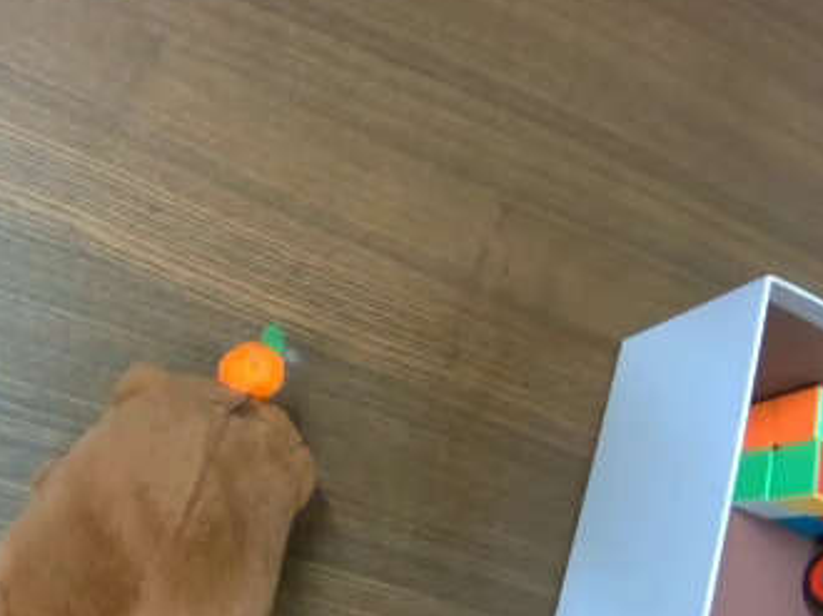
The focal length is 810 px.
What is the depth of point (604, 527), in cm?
33.3
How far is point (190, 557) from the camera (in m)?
0.22
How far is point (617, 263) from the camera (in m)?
0.39
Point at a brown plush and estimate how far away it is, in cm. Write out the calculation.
Location: (133, 572)
Edges: (39, 480), (269, 605)
Apparent span = √((269 − 39)² + (605 − 480)²) = 262 px
Physical span ≈ 7.6 cm
Distance from the camera = focal length × physical span ÷ apparent span = 810 × 7.6 ÷ 262 = 23.5 cm
